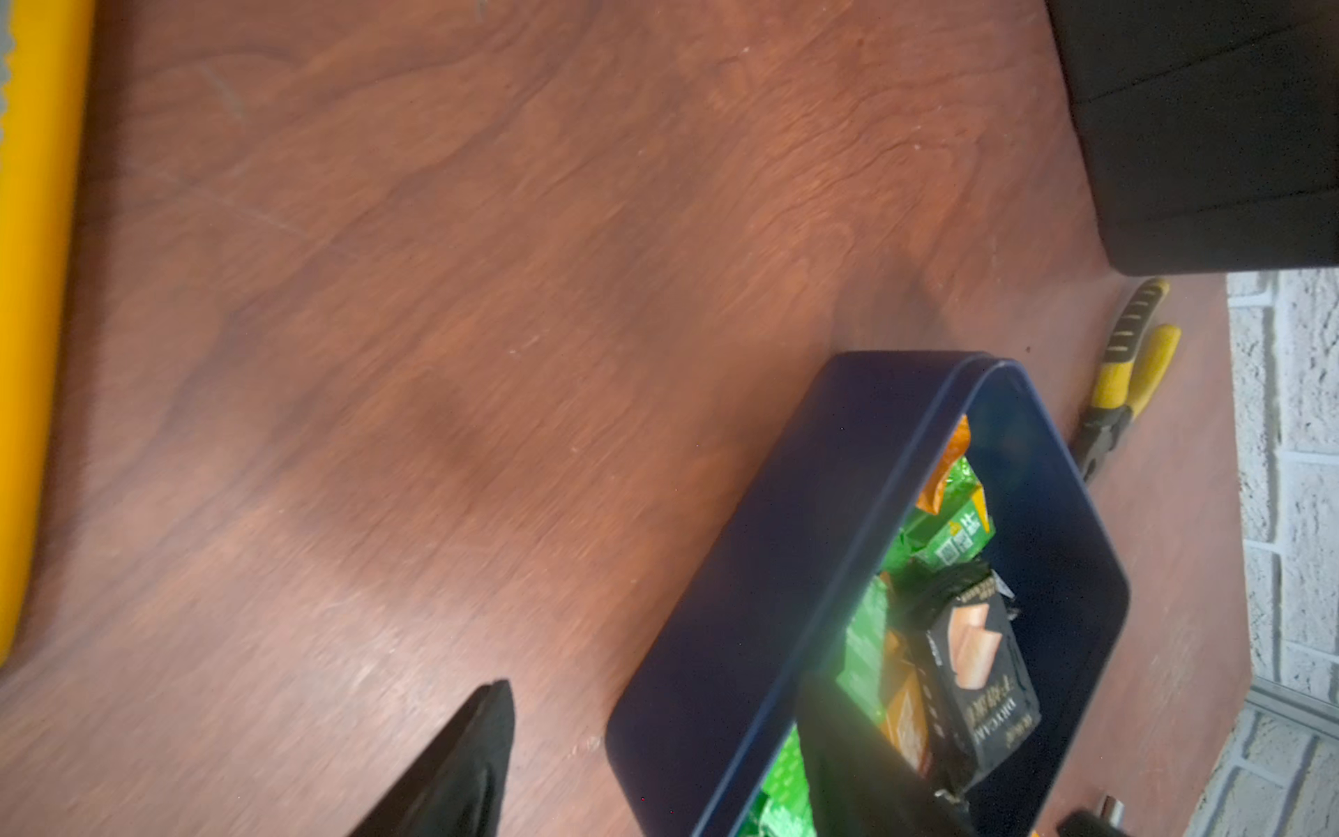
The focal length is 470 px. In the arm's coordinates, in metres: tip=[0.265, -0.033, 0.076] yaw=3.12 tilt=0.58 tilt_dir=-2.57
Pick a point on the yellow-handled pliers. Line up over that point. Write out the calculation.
Yellow-handled pliers: pixel (1132, 373)
Spot straight below the gripper: (566, 565)
Error right in the picture: about 0.382 m
Error up in the picture: about 0.047 m
Picture right, in the arm's axes = (cos(yaw), sin(yaw)) = (cos(3.12), sin(3.12)) = (-1.000, 0.022)
Picture up, in the arm's axes = (-sin(yaw), cos(yaw)) = (-0.022, -1.000)
Move = error right * picture right + error up * picture up = 0.382 * (-1.000, 0.022) + 0.047 * (-0.022, -1.000) = (-0.383, -0.039) m
New position = tip + move = (0.265, -0.033) + (-0.383, -0.039) = (-0.118, -0.072) m
Length of the move = sqrt((-0.383)^2 + (-0.039)^2) = 0.385 m
Already lined up (within 0.02 m)? 0.385 >= 0.02, so no
